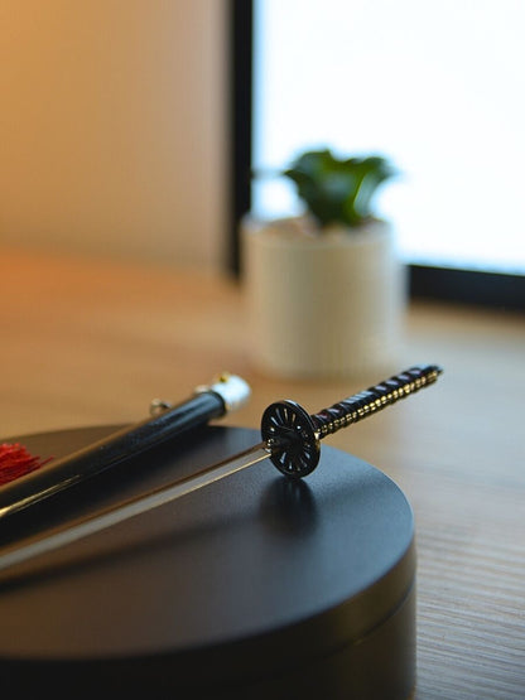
<question>Based on this photo, what's the distance between the white ceramic pot at (322, 298) and the gold patterned hilt wrap at (311, 429), in cm? Leave out the unit.</question>
<answer>24</answer>
<question>Is the gold patterned hilt wrap at (311, 429) more distant from the camera than 42 cm?</question>
<answer>Yes.</answer>
<question>Is point (499, 61) farther from the camera than the sword guard, or is it the other way around?</question>
<answer>point (499, 61)</answer>
